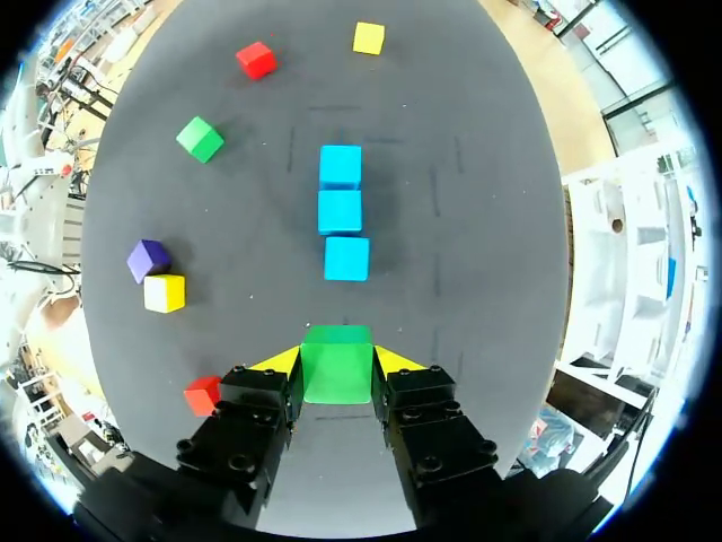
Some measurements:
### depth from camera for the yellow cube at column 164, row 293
It's roughly 6.3 in from the lens.

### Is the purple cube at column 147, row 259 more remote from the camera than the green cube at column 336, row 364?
Yep.

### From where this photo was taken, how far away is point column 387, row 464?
I'd estimate 8.1 in.

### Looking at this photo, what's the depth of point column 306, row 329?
About 7.8 in from the camera.

